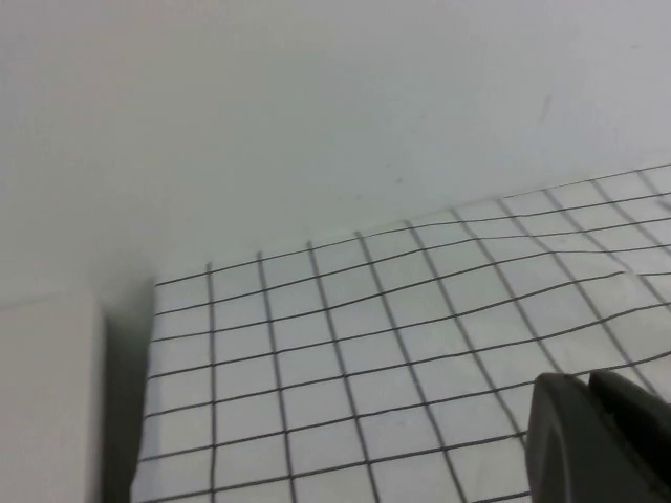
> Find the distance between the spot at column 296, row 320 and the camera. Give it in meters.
The camera is 0.527 m from the spot at column 296, row 320.
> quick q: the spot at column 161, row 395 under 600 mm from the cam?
yes
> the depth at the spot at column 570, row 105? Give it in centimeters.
It's about 58.7 cm away.
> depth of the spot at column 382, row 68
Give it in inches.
About 20.5 in from the camera.
